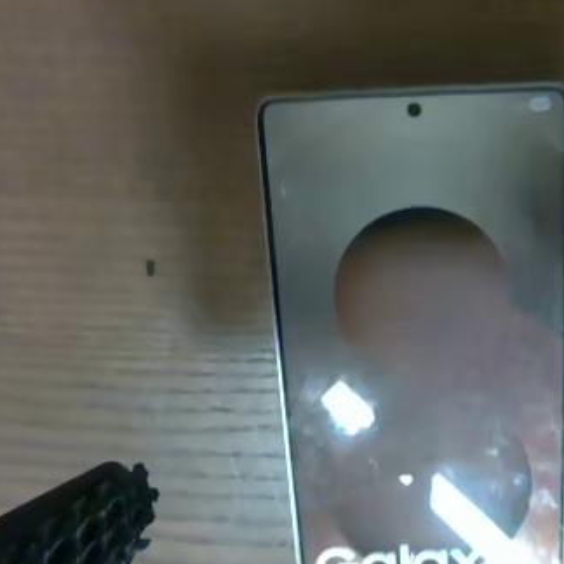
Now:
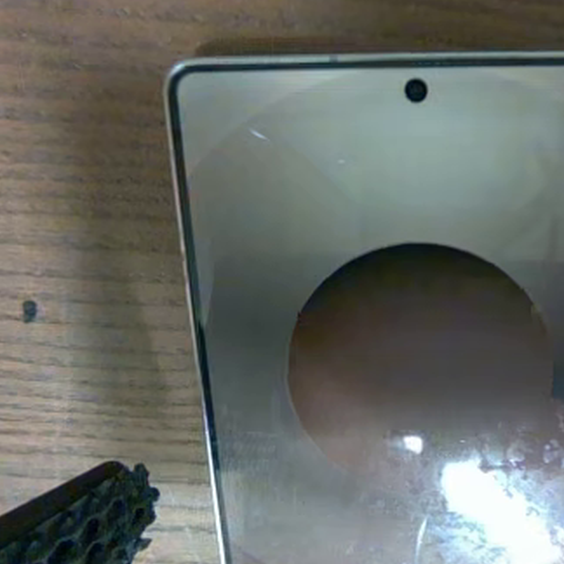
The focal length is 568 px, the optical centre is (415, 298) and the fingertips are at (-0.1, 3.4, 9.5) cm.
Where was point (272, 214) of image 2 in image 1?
[323, 193]
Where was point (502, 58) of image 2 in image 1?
[467, 89]
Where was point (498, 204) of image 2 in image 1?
[469, 178]
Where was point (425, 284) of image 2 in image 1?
[424, 235]
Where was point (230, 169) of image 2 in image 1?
[297, 166]
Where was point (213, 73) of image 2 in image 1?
[285, 104]
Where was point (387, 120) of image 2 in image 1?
[396, 129]
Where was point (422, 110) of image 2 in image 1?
[418, 121]
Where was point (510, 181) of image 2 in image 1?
[474, 164]
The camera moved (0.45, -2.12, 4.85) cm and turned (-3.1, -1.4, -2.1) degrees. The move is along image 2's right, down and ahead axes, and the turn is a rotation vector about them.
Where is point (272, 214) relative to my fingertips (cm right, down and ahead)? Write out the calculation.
Same point in image 1: (323, 193)
Lens distortion: small
With the camera's turn undone = (323, 193) rotated by (3.1, 1.4, 2.1) degrees = (341, 158)
Parallax in x = 341 - 272 = 69 px
Pixels from centre = 341 - 415 = -74 px
Depth = (focal length × move right - pixels from centre × move ahead) / parallax = (568 × 0.45 - (-74) × 4.85) / 69 = (255.6 - (-358.9)) / 69 = 614.5 / 69 = 8.9 cm
Right of the camera = (x - centre x) × depth / focal length = (272 - 415) × 8.9 / 568 = -2.2 cm
Down from the camera = (y - centre y) × depth / focal length = (214 - 298) × 8.9 / 568 = -1.3 cm
Offset = (right, down, depth) - fingertips = (-2.2, -1.3, 8.9) - (-0.1, 3.4, 9.5) = (-2.1, -4.7, -0.6) cm
Would closing now pinch that exact spot? no
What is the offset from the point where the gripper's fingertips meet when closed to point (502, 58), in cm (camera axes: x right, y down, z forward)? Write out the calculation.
Same point in image 1: (467, 89)
Lens distortion: small, but the point shifts too little to triangulate reliably
Depth ≈ 8.3 cm
Right of the camera = (x - centre x) × depth / focal length = (502 - 415) × 8.3 / 568 = 1.3 cm
Down from the camera = (y - centre y) × depth / focal length = (58 - 298) × 8.3 / 568 = -3.5 cm
Offset = (right, down, depth) - fingertips = (1.3, -3.5, 8.3) - (-0.1, 3.4, 9.5) = (1.4, -6.9, -1.2) cm
Would closing now pinch that exact spot? no
